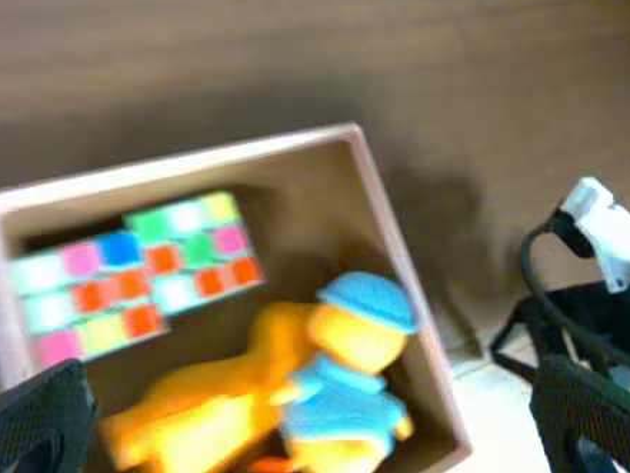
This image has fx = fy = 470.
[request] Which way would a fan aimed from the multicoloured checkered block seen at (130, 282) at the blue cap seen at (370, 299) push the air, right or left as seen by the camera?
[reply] right
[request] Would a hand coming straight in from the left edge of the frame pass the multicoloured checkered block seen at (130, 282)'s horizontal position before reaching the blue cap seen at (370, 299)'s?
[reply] yes
